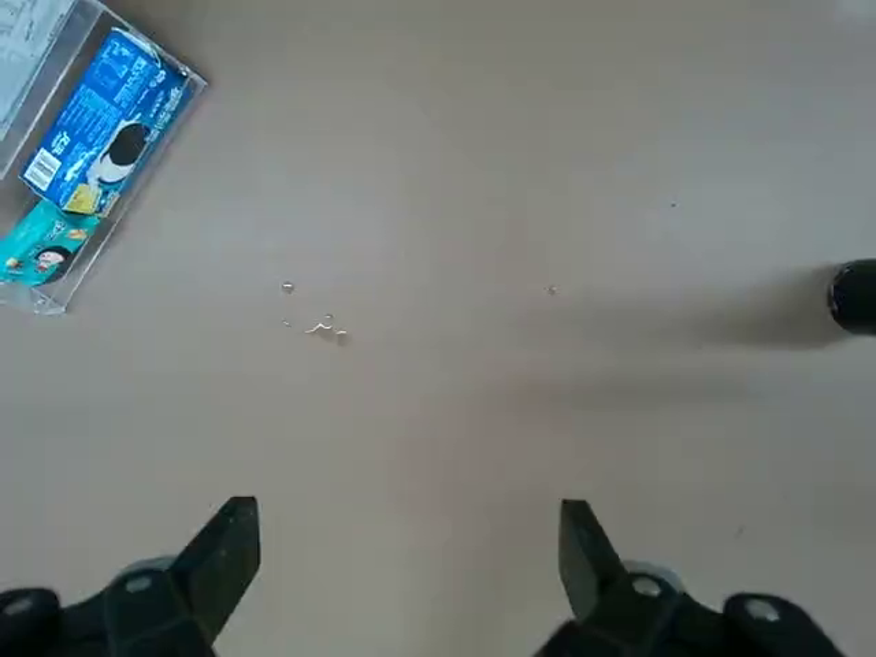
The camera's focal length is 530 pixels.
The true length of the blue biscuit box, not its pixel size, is 7.1 inches.
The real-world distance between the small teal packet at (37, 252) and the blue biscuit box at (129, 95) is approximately 7.5 inches.
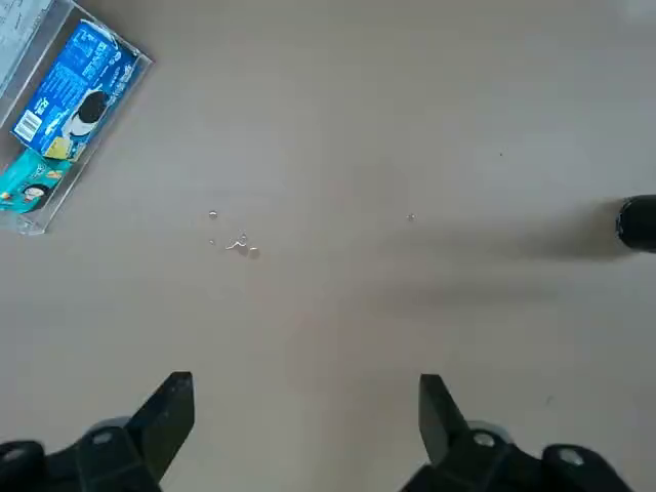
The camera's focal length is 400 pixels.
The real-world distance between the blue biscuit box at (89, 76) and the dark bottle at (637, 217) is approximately 30.4 inches.
